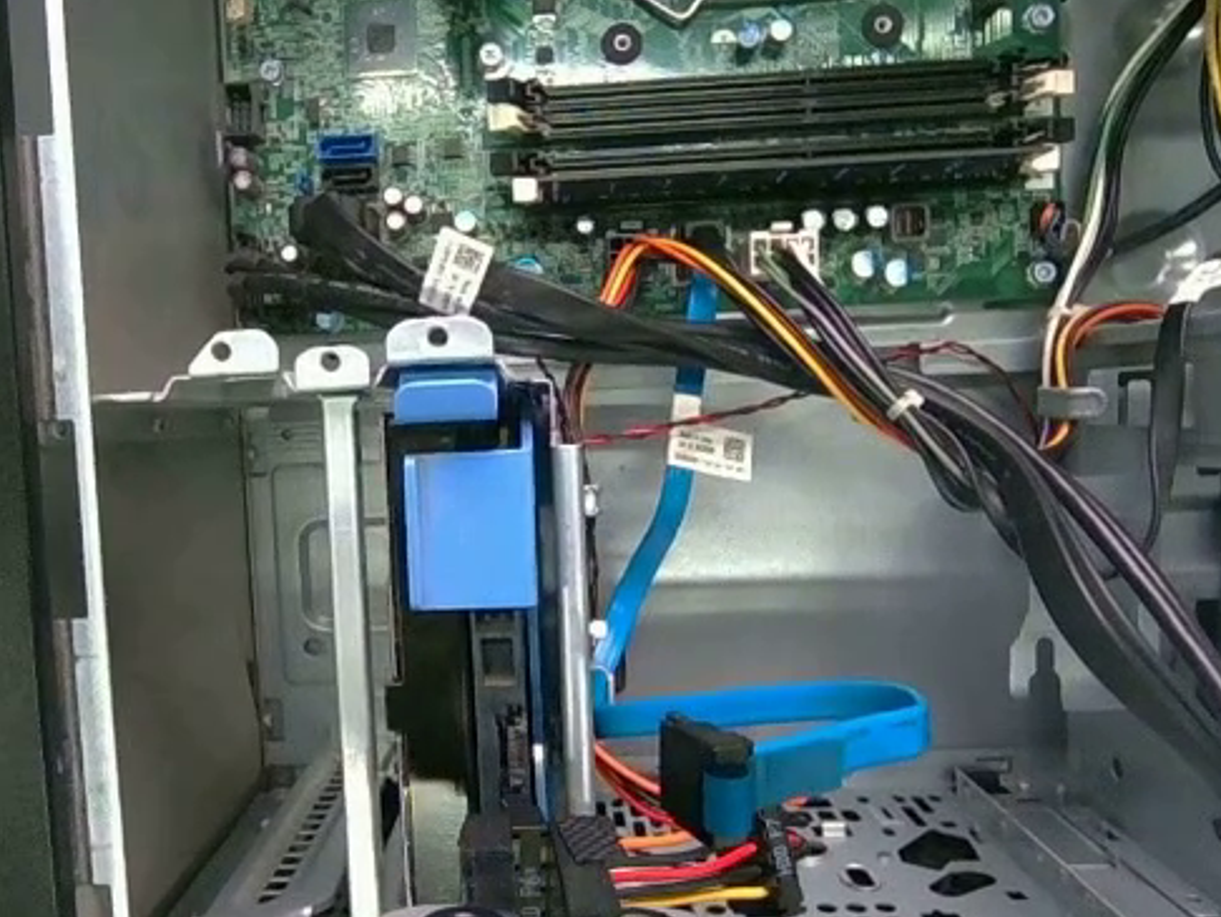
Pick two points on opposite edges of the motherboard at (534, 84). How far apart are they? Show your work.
True size ~ 23.9 cm
Opposite edges: (227, 84), (1071, 84)
Apparent size = 1071 - 227 = 844 px
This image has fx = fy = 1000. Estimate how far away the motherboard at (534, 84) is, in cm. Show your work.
Distance = focal length * true size / apparent size = 1000 * 23.9 / 844 = 28.3 cm
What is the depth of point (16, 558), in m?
0.154
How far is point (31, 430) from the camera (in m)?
0.155
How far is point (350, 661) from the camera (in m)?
0.171
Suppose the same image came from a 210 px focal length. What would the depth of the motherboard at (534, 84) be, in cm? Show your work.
Distance = focal length * true size / apparent size = 210 * 23.9 / 844 = 5.9 cm
